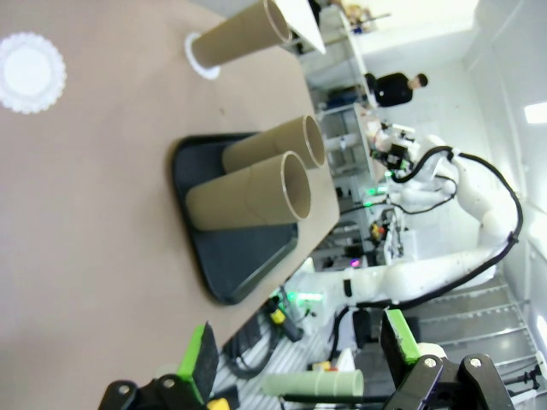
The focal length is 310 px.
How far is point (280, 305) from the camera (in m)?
0.881
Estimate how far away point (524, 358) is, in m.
2.689
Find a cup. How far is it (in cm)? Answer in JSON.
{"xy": [268, 192], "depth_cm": 34.5}
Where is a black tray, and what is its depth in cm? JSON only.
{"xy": [236, 258], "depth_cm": 50.5}
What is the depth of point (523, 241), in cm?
351.0
